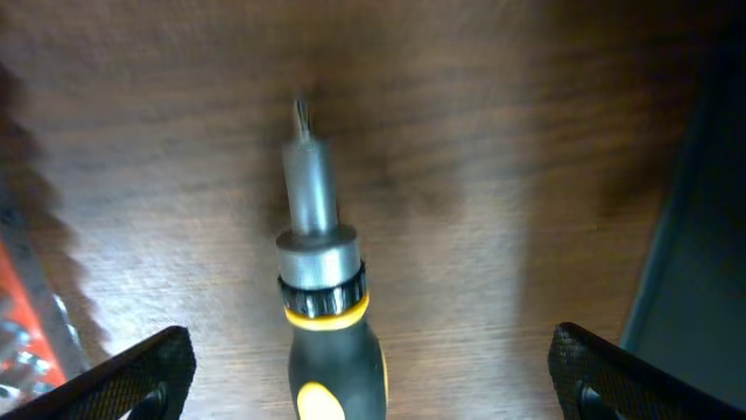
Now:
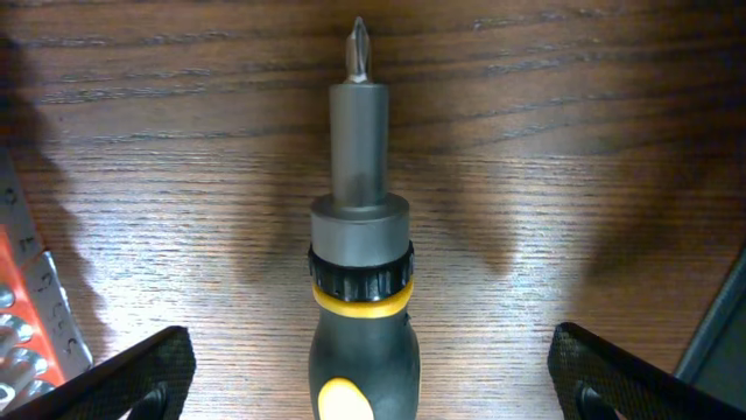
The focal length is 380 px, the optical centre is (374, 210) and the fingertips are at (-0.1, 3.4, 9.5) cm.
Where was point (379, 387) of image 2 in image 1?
[346, 388]
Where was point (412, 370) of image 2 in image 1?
[375, 371]
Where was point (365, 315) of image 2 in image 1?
[329, 327]
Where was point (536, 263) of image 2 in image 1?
[479, 271]
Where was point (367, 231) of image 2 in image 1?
[322, 258]
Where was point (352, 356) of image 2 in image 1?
[321, 362]
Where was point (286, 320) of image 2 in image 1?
[269, 338]
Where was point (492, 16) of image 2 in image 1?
[409, 78]
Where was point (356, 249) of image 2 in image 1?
[314, 273]
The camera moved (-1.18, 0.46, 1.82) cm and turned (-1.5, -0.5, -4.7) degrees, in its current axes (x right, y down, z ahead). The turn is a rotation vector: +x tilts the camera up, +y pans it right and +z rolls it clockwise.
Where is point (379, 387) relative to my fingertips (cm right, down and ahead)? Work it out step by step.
In image 1: (346, 388)
Lens distortion: small
Without the rotation = (346, 388) rotated by (1.5, 0.5, 4.7) degrees = (336, 373)
Disparity in x = 336 - 379 = -43 px
Pixels from centre = 336 - 374 = -38 px
Depth = (focal length * move right - pixels from centre * move ahead) / disparity = (380 * (-1.18) - (-38) * 1.82) / (-43) = (-448.4 - (-69.16)) / (-43) = -379.24 / (-43) = 8.8 cm
Right of the camera = (x - centre x) * depth / focal length = (379 - 374) * 8.8 / 380 = 0.1 cm
Down from the camera = (y - centre y) * depth / focal length = (387 - 210) * 8.8 / 380 = 4.1 cm
From the fingertips = (right, down, depth) - fingertips = (0.1, 4.1, 8.8) - (-0.1, 3.4, 9.5) = (0.2, 0.7, -0.7) cm
Between the fingers? yes
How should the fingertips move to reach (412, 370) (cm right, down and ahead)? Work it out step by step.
In image 1: (375, 371)
Lens distortion: small
Without the rotation = (375, 371) rotated by (1.5, 0.5, 4.7) degrees = (366, 359)
Disparity in x = 366 - 412 = -46 px
Pixels from centre = 366 - 374 = -8 px
Depth = (focal length * move right - pixels from centre * move ahead) / disparity = (380 * (-1.18) - (-8) * 1.82) / (-46) = (-448.4 - (-14.56)) / (-46) = -433.84 / (-46) = 9.4 cm
Right of the camera = (x - centre x) * depth / focal length = (412 - 374) * 9.4 / 380 = 0.9 cm
Down from the camera = (y - centre y) * depth / focal length = (370 - 210) * 9.4 / 380 = 4.0 cm
From the fingertips = (right, down, depth) - fingertips = (0.9, 4.0, 9.4) - (-0.1, 3.4, 9.5) = (1.0, 0.6, -0.1) cm
Between the fingers? yes
